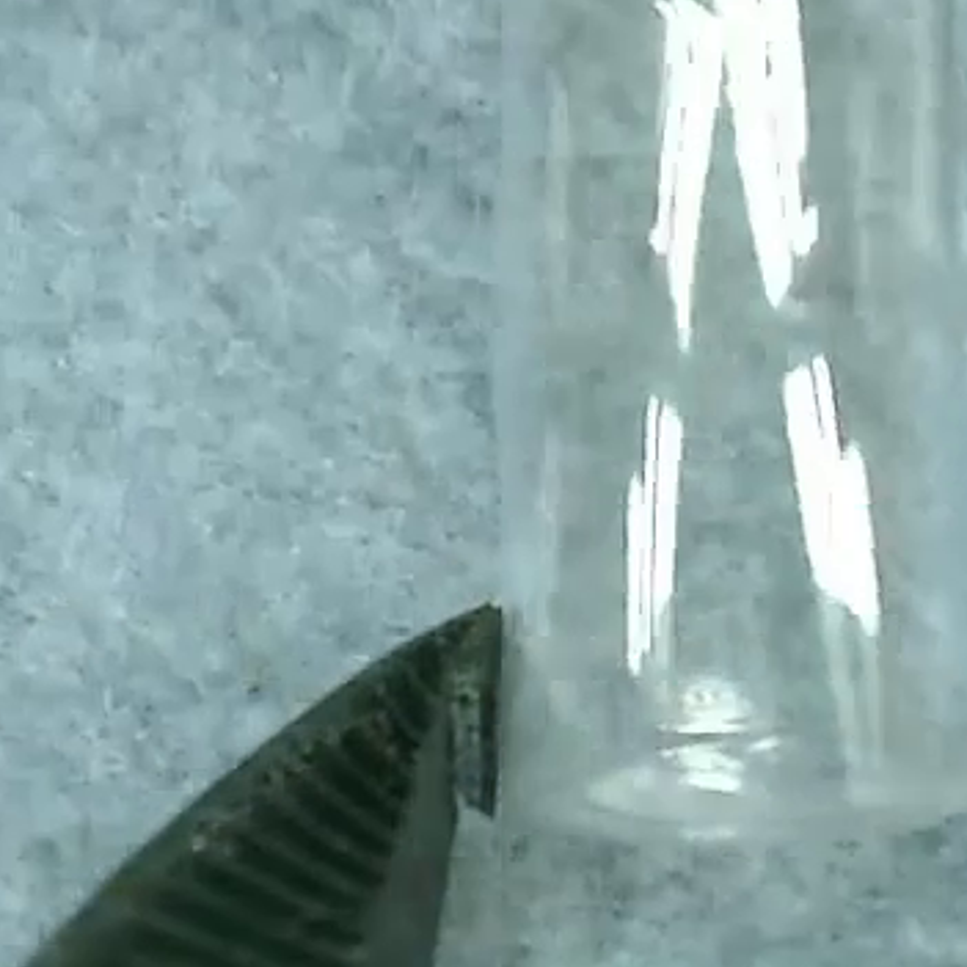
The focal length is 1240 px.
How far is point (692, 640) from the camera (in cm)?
12.8
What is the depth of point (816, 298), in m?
0.130
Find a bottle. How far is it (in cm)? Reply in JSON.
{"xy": [745, 579], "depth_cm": 12.8}
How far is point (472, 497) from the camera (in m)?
0.135
